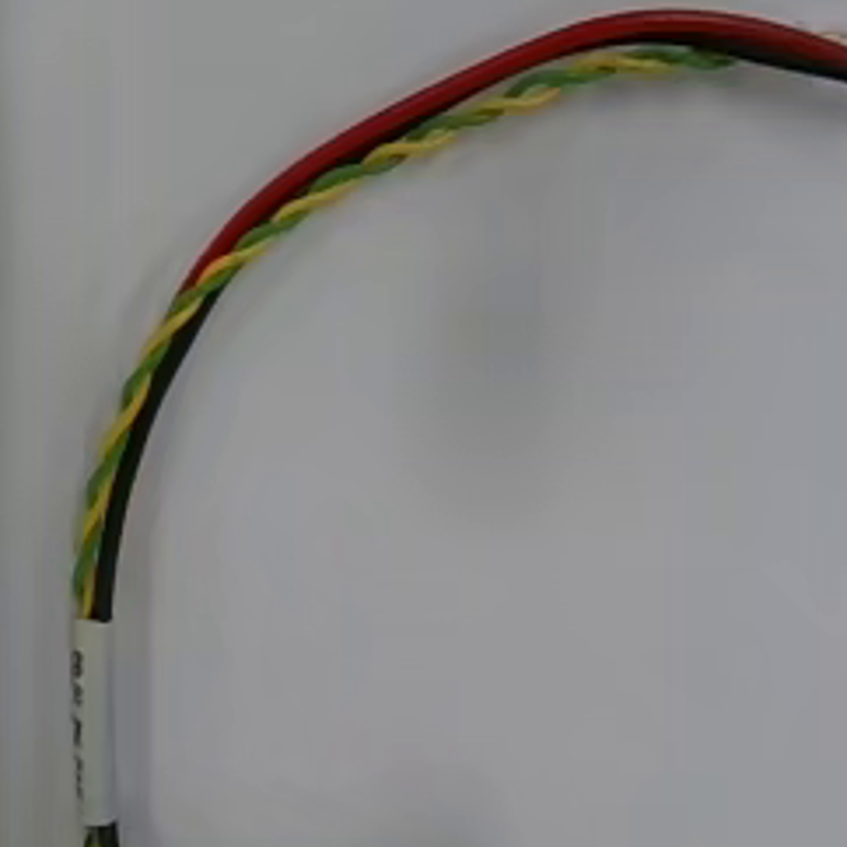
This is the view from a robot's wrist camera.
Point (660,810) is 0 centimeters above the table.
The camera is 13 centimeters above the table.
